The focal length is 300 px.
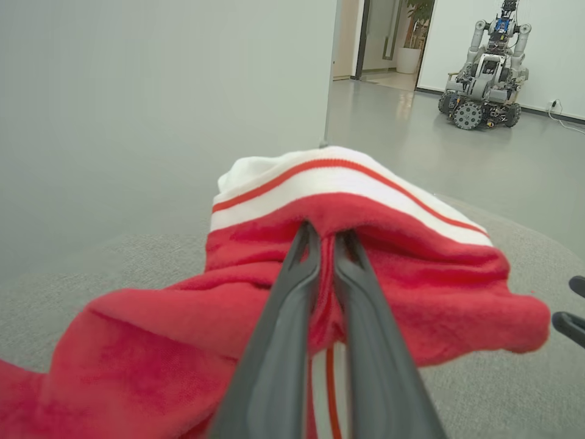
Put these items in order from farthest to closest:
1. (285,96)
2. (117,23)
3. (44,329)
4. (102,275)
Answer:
(285,96)
(117,23)
(102,275)
(44,329)

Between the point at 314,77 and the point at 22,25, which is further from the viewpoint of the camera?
the point at 314,77

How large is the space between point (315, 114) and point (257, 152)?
0.272 meters

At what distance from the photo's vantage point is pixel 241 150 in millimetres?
787

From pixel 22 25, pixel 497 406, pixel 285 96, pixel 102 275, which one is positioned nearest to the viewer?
pixel 497 406

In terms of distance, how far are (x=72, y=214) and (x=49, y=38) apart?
0.947ft

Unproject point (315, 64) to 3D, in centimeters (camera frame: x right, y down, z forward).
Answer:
(7.2, -47.3, 88.1)

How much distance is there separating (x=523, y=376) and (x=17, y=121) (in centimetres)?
69.5

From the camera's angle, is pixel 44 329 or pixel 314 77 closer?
pixel 44 329

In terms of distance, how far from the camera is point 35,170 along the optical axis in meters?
0.493

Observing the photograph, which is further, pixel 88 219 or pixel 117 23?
pixel 88 219

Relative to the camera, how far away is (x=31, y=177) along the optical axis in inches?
19.40

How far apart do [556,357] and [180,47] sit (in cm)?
72.7

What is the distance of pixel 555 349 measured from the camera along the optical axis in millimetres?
248

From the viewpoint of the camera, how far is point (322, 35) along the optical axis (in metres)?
0.850

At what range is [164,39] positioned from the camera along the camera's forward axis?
0.551m

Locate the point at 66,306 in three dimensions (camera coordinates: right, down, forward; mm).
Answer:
(-185, 72, 254)

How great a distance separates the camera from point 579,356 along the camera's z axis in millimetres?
245

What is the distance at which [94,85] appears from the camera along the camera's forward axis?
504 mm

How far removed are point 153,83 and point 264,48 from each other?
11.49 inches

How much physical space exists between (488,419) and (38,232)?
673 millimetres

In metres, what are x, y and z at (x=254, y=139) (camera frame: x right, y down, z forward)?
(-0.101, -0.218, 0.810)

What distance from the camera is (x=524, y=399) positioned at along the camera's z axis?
0.210 meters
